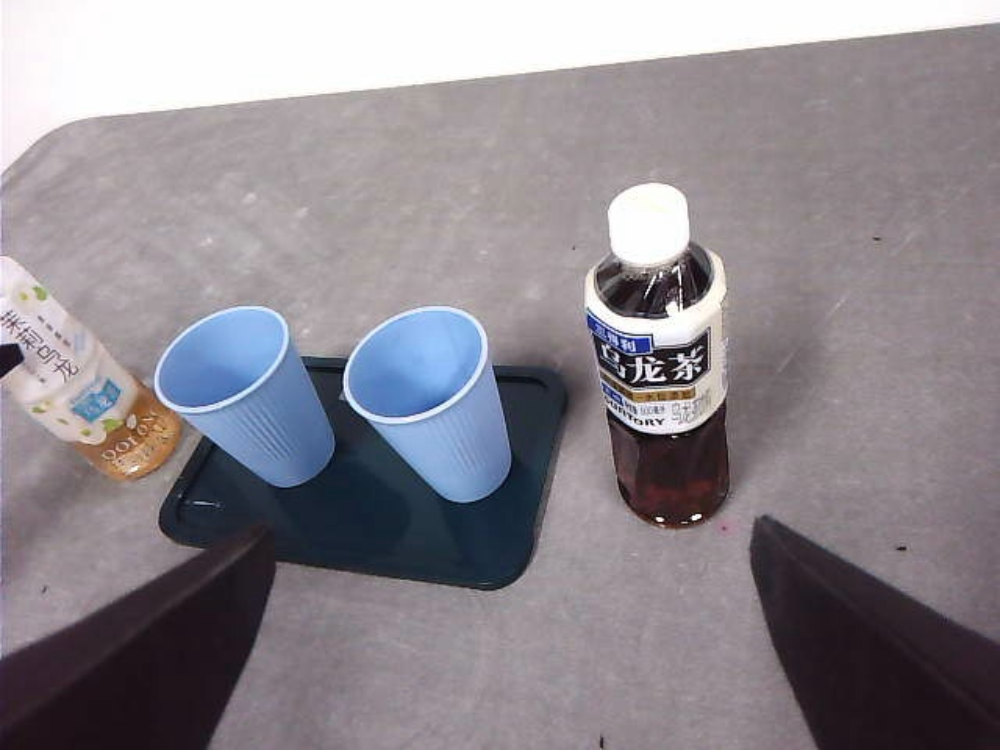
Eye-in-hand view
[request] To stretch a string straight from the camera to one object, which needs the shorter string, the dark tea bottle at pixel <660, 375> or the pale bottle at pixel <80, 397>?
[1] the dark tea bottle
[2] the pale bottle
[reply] 1
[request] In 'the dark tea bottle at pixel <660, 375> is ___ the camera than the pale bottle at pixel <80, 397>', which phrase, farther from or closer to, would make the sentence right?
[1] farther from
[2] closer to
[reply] 2
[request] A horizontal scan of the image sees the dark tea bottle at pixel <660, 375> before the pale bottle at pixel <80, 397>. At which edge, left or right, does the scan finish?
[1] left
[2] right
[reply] 1
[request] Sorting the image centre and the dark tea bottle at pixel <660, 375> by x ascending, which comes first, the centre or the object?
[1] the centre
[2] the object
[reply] 1
